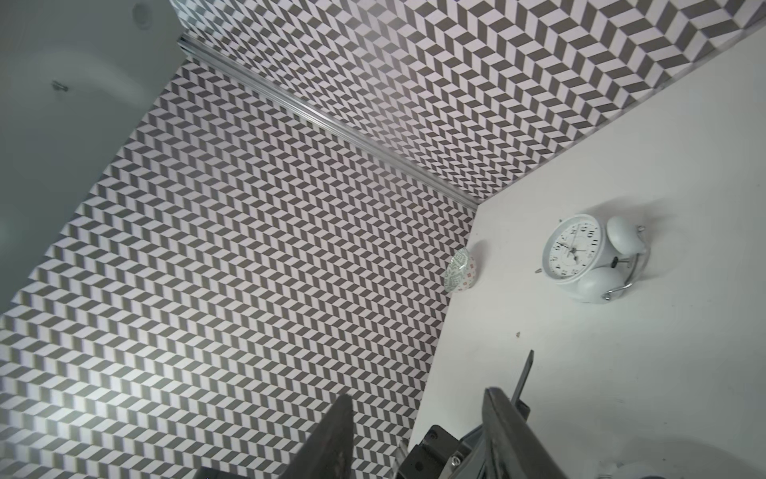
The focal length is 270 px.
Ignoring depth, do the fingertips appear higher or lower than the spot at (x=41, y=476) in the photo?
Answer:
Higher.
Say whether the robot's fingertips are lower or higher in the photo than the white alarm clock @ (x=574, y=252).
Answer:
Lower.
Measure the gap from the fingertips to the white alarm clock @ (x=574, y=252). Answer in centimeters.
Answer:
35.8 centimeters.
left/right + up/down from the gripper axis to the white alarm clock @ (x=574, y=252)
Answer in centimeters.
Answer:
Right: 23.2 centimeters, down: 7.6 centimeters.
